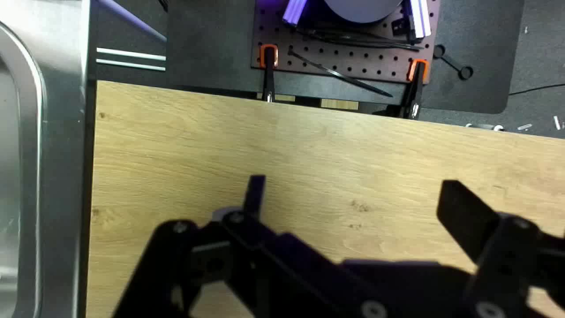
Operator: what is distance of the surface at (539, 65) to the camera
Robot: 52.1 in
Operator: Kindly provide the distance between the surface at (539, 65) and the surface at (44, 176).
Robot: 65.8 in
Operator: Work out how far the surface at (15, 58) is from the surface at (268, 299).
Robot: 18.1 in
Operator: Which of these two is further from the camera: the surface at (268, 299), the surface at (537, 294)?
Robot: the surface at (537, 294)
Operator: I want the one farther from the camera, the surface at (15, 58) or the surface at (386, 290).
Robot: the surface at (15, 58)
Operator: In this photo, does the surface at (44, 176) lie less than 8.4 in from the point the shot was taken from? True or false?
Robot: false
